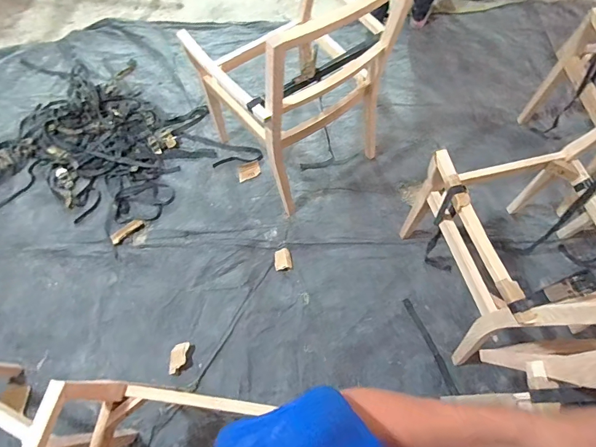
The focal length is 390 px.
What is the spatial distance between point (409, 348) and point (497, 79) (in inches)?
56.45

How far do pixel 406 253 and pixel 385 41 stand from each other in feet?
2.622

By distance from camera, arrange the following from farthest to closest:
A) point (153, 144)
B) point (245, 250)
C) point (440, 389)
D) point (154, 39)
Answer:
point (154, 39) > point (153, 144) > point (245, 250) > point (440, 389)

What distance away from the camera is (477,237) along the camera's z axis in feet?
3.042

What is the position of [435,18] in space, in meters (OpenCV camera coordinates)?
(0.775, -1.154, 2.089)

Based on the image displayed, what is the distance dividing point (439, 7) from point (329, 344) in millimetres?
1929

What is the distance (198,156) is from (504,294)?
135.9cm

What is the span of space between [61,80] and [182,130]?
697 mm

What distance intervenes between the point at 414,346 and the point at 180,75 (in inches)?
65.71

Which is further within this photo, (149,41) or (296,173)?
(149,41)

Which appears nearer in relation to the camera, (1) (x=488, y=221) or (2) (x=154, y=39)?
(1) (x=488, y=221)

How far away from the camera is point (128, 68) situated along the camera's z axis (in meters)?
2.017

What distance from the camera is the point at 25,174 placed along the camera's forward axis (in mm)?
1738

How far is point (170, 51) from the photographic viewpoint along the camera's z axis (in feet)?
6.658

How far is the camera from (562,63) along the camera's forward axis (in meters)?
1.459

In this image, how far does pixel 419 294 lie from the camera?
1.484m

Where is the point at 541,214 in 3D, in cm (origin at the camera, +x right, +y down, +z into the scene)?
(101.8, -3.6, 157.6)

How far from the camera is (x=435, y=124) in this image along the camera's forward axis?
5.972 ft

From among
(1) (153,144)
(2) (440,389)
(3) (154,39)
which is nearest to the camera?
(2) (440,389)

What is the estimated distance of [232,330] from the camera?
4.760 ft

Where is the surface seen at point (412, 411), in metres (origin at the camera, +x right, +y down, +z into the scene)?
(0.113, 0.184, 0.387)

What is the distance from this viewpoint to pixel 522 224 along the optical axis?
160.1 centimetres

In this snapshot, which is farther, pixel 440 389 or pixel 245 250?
pixel 245 250
